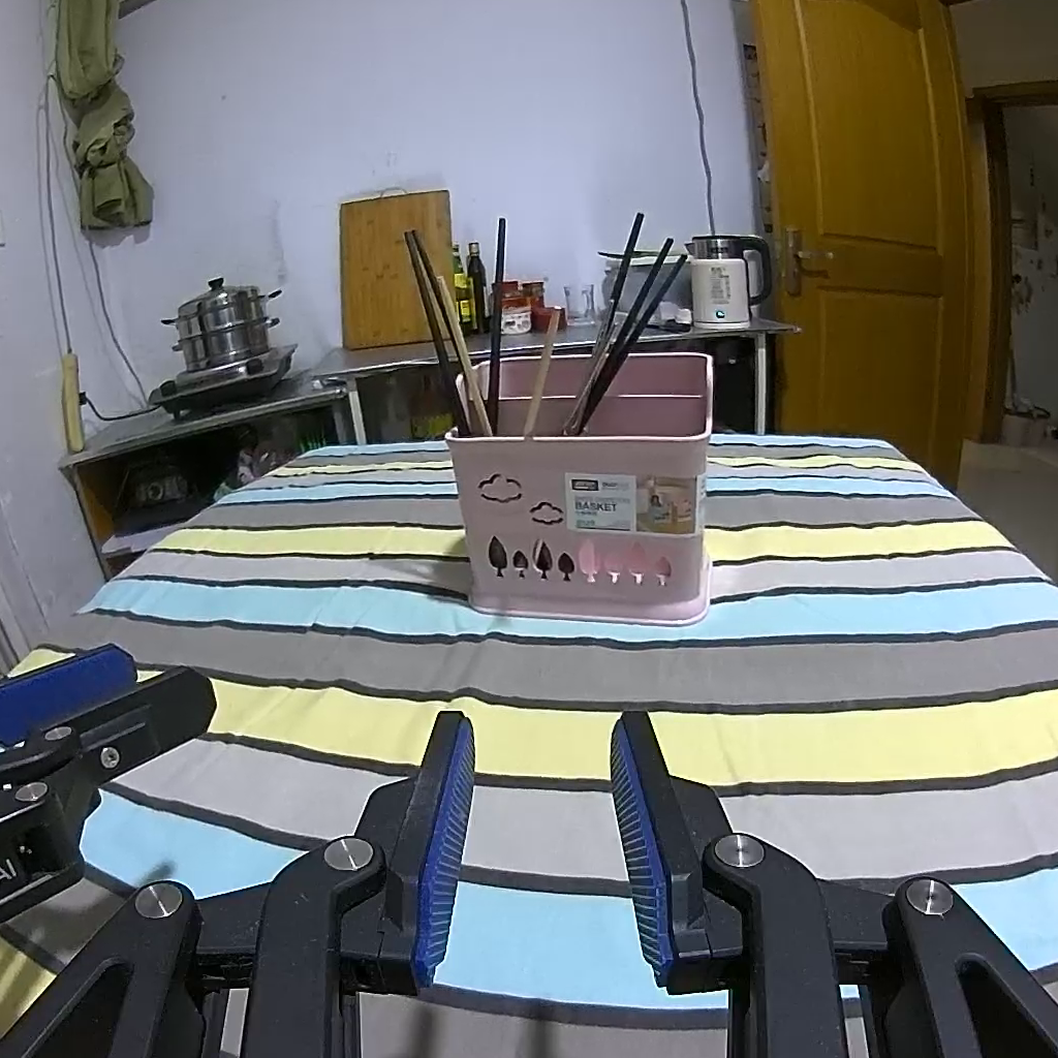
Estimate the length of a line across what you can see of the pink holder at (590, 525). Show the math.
Real span: about 13.6 cm
Edges: (457, 485), (703, 489)
Apparent span = sqrt((703 - 457)^2 + (489 - 485)^2) = 246 px
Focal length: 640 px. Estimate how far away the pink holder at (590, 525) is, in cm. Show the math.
Depth = focal length * real span / apparent span = 640 * 13.6 / 246 = 35.4 cm
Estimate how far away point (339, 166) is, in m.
1.455
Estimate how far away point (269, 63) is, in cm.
125.9
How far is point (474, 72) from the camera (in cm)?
139.7
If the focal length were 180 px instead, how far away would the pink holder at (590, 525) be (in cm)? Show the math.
Depth = focal length * real span / apparent span = 180 * 13.6 / 246 = 10.0 cm
